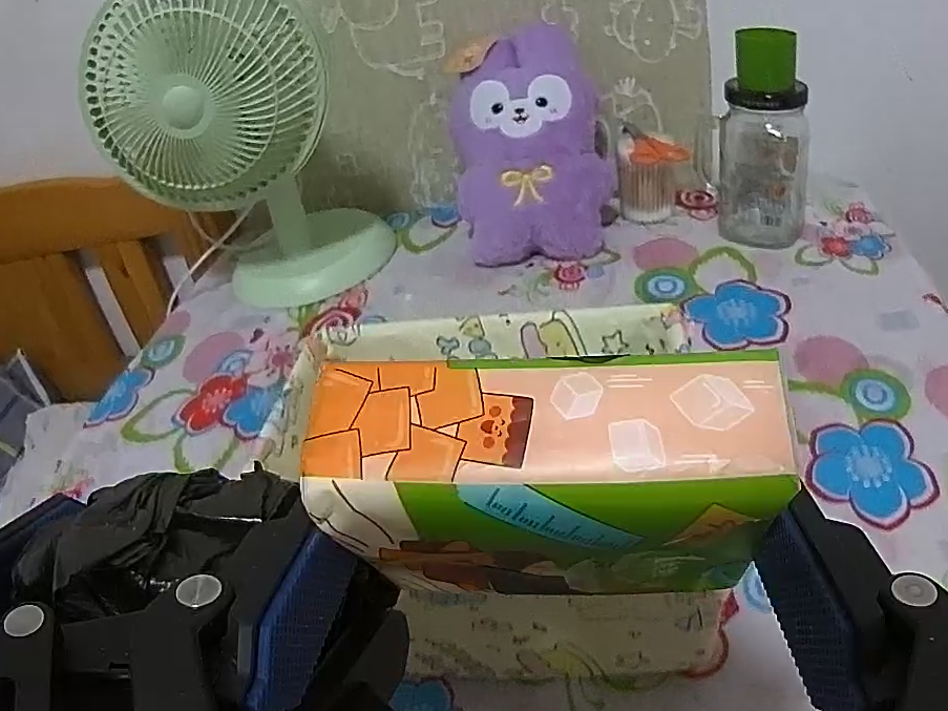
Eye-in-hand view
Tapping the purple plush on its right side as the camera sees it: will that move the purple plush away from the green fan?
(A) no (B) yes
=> (A) no
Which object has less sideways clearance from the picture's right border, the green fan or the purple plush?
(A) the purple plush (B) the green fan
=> (A) the purple plush
